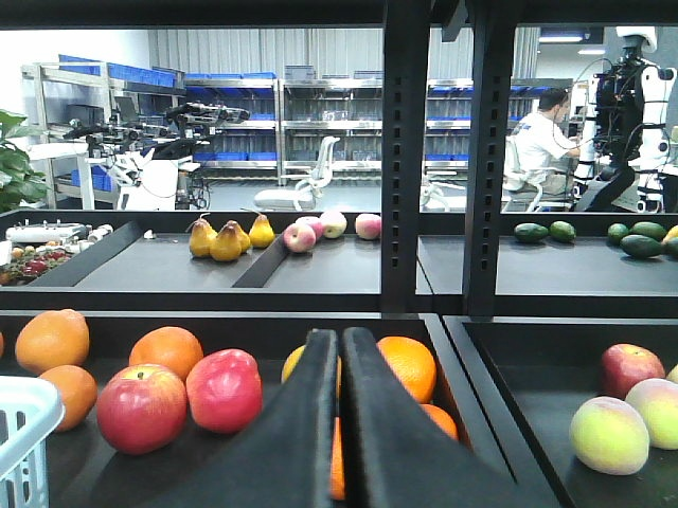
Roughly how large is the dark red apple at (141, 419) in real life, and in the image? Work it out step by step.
True size ≈ 9.5 cm
Endpoints: (141, 364), (141, 453)
Size in pixels = 453 - 364 = 89 px
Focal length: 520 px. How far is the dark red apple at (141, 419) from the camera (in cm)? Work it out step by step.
Distance from the camera = focal length · true size / size in pixels = 520 · 9.5 / 89 = 55.5 cm
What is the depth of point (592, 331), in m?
0.776
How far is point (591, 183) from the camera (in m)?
2.589
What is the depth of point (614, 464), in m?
0.536
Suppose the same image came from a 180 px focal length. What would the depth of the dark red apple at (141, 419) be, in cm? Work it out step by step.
Distance from the camera = focal length · true size / size in pixels = 180 · 9.5 / 89 = 19.2 cm
